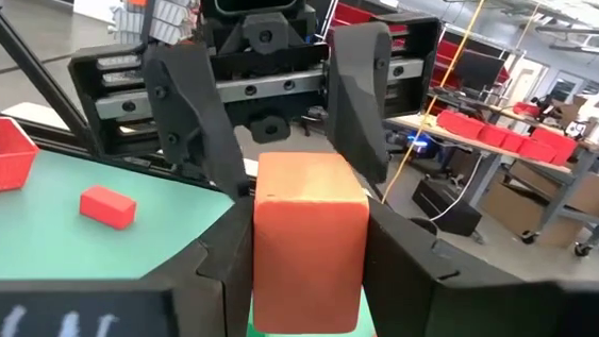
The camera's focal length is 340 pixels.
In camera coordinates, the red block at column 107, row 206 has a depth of 16 inches.
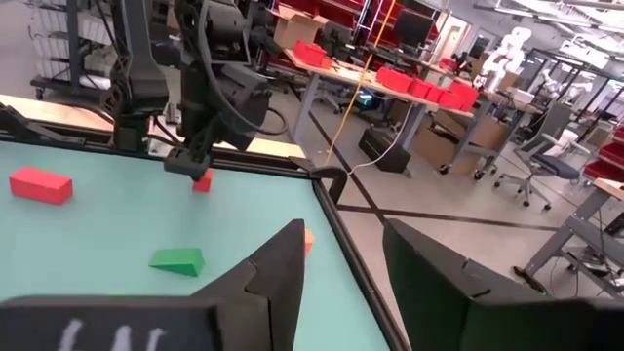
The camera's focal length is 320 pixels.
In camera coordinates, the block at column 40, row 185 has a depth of 16 inches.
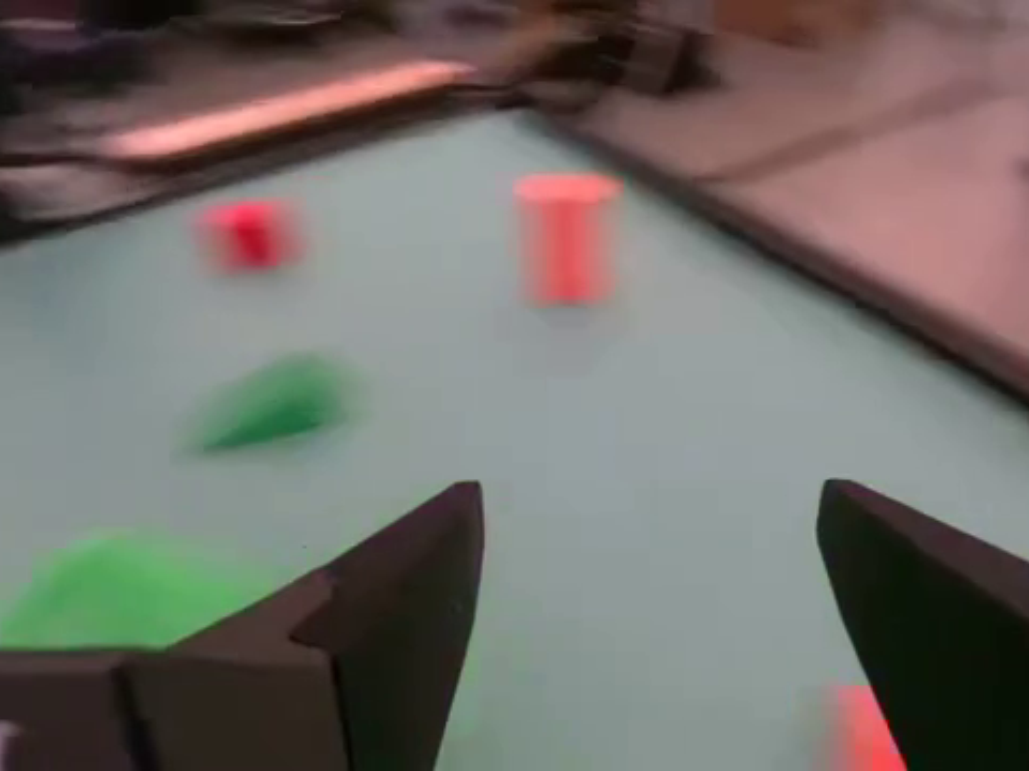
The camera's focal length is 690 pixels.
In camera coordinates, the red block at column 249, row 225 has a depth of 15 inches.
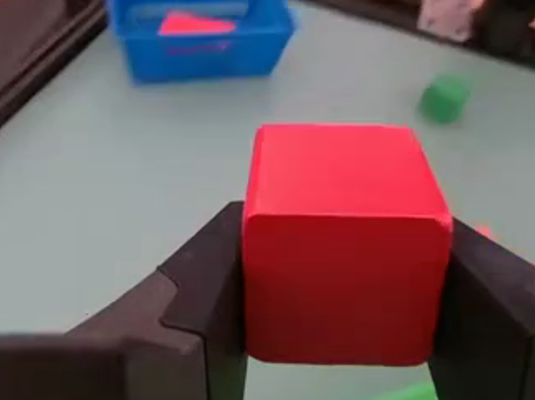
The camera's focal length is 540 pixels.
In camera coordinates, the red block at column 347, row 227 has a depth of 3 inches.
